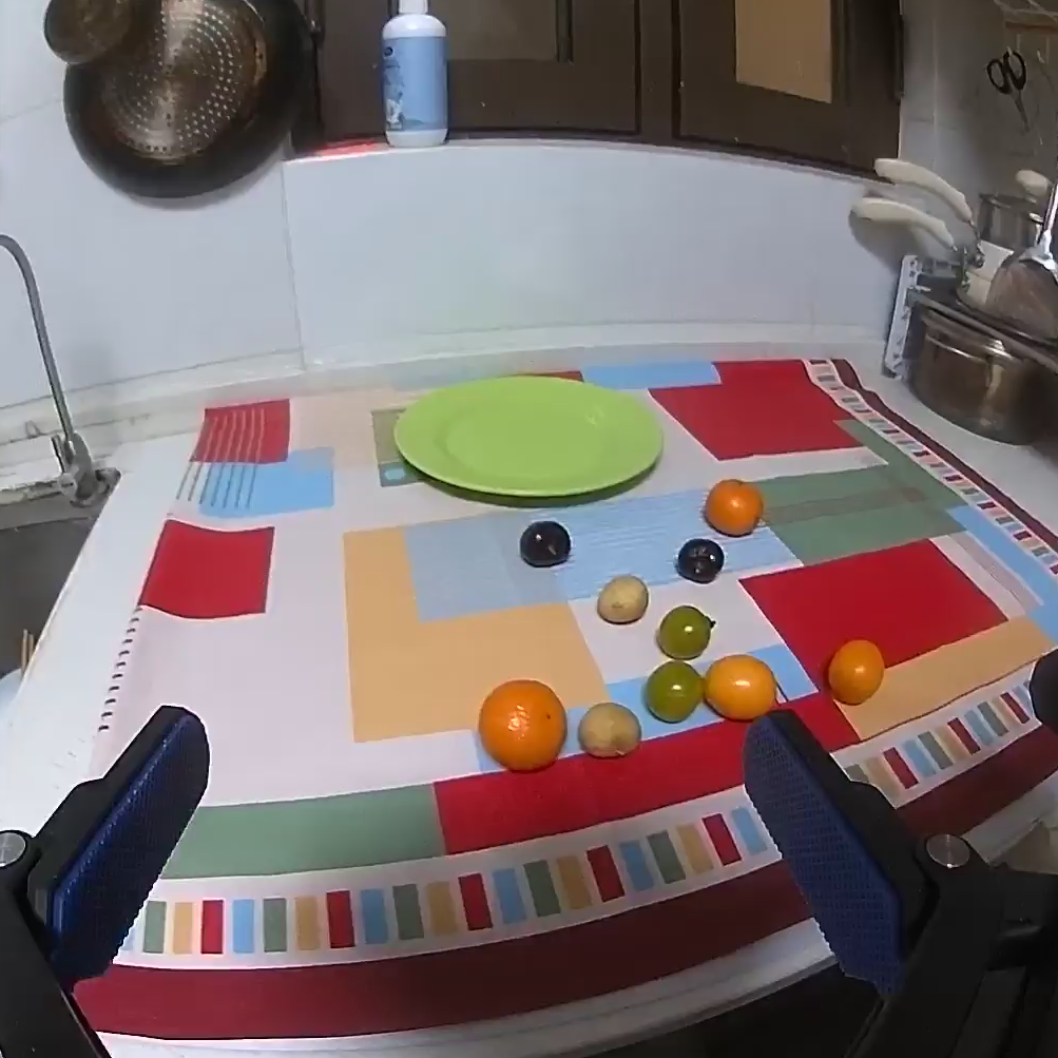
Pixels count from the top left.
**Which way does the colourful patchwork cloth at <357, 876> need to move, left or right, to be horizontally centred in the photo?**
Right

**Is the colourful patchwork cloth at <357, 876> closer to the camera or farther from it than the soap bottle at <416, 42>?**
Closer

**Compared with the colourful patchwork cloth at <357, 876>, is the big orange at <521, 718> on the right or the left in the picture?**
Right

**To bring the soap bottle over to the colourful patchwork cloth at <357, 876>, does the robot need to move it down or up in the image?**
Down

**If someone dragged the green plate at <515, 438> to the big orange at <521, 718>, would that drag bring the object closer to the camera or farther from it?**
Closer

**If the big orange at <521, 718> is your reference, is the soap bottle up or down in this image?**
Up

